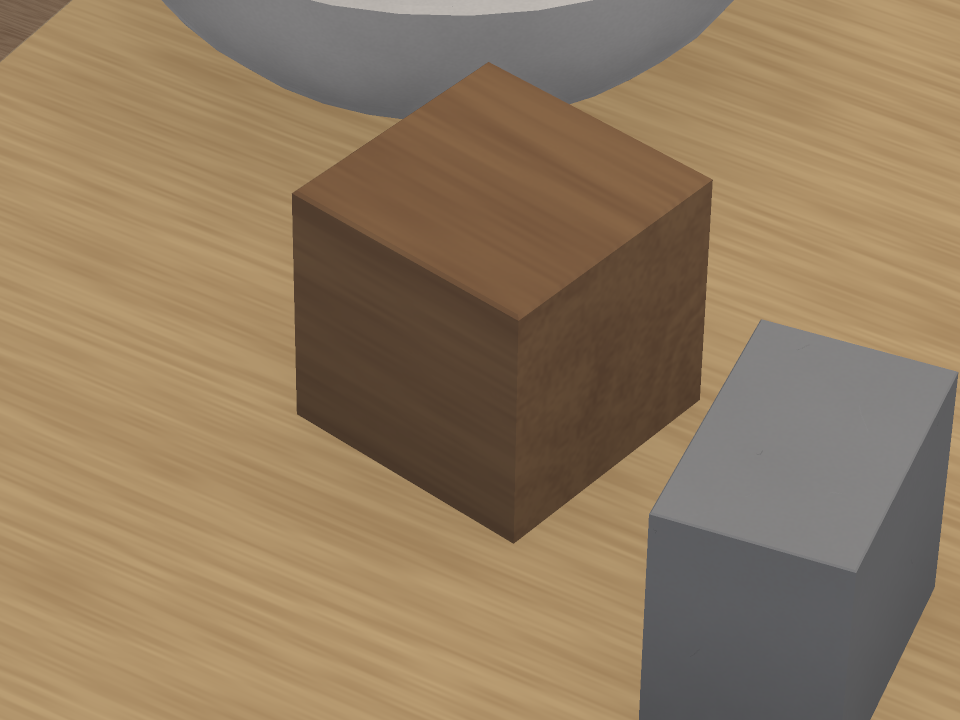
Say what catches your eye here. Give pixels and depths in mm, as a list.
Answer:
- block (797, 534): 700 mm

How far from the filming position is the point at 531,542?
0.775m

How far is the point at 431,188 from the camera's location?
76.6 cm

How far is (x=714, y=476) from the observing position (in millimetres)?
711

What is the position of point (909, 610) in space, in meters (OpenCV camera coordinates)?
(0.076, 0.045, 0.748)

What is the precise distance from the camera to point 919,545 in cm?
74.1

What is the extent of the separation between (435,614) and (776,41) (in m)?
0.191

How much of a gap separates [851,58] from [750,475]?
0.202 meters

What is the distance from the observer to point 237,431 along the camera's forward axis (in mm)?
797

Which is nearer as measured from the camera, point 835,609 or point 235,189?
point 835,609

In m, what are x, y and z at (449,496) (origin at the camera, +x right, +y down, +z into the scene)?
(-0.006, 0.025, 0.780)

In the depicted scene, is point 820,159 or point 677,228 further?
point 820,159

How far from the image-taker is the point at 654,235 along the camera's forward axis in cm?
76.3

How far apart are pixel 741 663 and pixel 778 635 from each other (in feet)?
0.036

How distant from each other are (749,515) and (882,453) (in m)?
0.028

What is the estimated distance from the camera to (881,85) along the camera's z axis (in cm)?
88.4

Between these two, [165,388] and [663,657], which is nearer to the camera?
[663,657]

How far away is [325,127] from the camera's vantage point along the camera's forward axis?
871 mm
